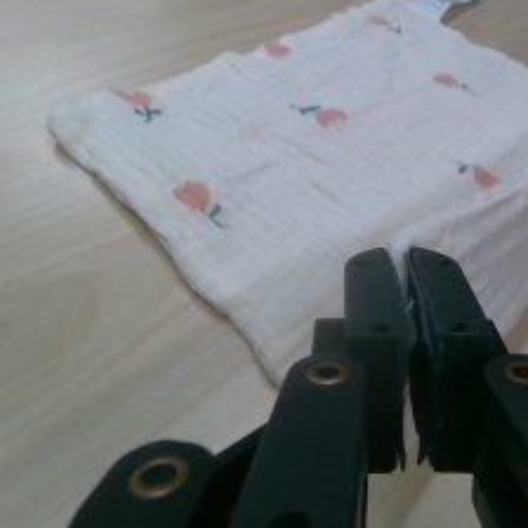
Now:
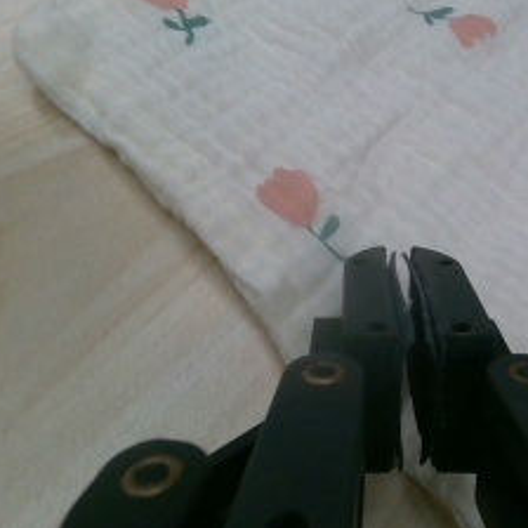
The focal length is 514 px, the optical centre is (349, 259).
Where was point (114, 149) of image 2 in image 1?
[96, 173]
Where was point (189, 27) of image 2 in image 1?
[149, 114]
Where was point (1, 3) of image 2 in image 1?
[40, 99]
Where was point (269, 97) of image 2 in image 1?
[192, 151]
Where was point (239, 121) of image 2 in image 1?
[172, 163]
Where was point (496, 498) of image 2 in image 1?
on the gripper
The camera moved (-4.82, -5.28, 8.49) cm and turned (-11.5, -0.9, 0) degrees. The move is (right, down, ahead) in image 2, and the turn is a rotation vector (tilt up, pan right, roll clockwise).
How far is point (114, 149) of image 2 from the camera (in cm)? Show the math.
In image 1: (96, 173)
Lens distortion: small
Without the rotation = (96, 173) rotated by (11.5, 0.9, 0) degrees = (92, 63)
Shift in y = 63 - 149 = -86 px
Pixels from centre = 63 - 259 = -196 px
Depth = (focal length * move down - pixels from centre * move ahead) / shift = (514 * (-5.28) - (-196) * 8.49) / (-86) = (-2713.92 - (-1664.04)) / (-86) = -1049.88 / (-86) = 12.2 cm
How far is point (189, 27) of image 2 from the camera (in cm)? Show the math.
In image 1: (149, 114)
Lens distortion: small
Without the rotation = (149, 114) rotated by (11.5, 0.9, 0) degrees = (142, -4)
Shift in x = 142 - 189 = -47 px
Pixels from centre = 142 - 349 = -207 px
Depth = (focal length * move right - pixels from centre * move ahead) / shift = (514 * (-4.82) - (-207) * 8.49) / (-47) = (-2477.48 - (-1757.43)) / (-47) = -720.05 / (-47) = 15.3 cm
